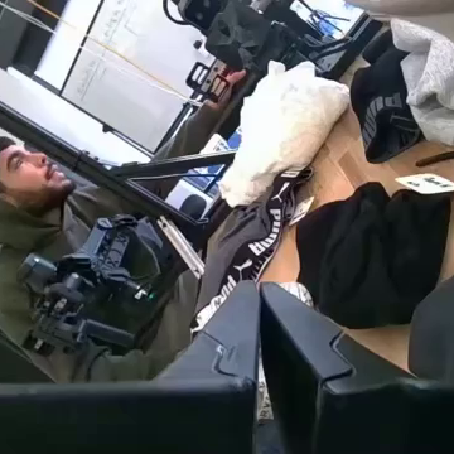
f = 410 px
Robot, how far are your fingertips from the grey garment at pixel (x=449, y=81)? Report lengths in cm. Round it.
About 29 centimeters.
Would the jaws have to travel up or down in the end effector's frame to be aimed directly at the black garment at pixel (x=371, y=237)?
Down.
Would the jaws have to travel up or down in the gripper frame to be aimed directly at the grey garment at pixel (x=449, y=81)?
Up.
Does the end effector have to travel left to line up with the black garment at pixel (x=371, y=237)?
no
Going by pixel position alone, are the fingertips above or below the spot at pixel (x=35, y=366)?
Above.
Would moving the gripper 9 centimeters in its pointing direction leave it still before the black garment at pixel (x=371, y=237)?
yes
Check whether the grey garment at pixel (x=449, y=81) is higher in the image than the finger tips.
Yes.
